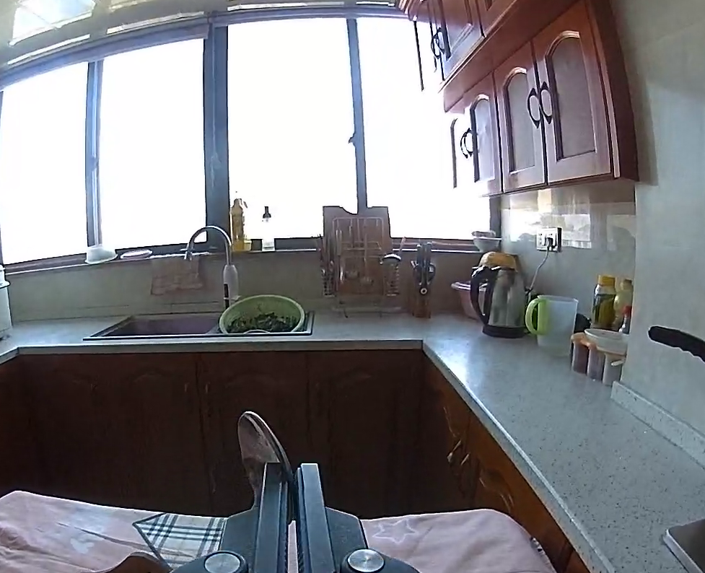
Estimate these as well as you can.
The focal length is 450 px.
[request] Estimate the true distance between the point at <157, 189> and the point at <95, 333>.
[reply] 0.72 m
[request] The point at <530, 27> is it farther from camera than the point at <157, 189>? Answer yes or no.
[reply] no
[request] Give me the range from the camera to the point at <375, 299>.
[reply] 1.64 m
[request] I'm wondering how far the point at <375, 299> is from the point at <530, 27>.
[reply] 1.08 m
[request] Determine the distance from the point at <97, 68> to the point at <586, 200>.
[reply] 2.06 m
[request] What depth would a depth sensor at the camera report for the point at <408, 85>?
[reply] 1.83 m
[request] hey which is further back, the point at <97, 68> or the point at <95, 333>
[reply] the point at <97, 68>
